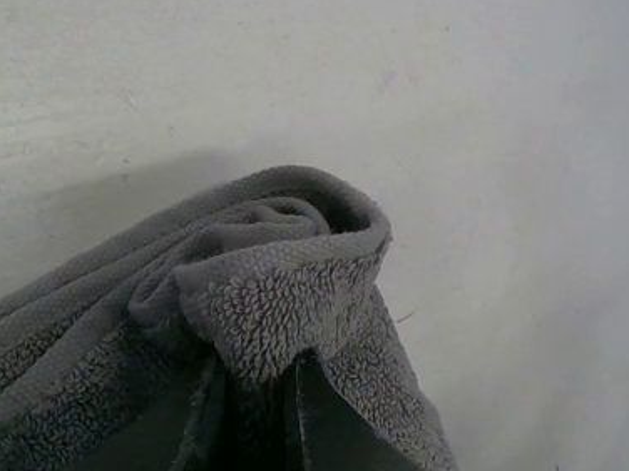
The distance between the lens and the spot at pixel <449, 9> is 10.2 inches.
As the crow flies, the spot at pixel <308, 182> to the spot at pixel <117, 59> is 2.2 inches.
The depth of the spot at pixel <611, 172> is 14.7 inches.
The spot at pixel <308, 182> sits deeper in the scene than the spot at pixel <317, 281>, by 1.2 inches.
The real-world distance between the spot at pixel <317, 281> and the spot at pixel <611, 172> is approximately 11.9 inches.
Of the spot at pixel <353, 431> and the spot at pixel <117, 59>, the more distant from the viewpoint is the spot at pixel <117, 59>.
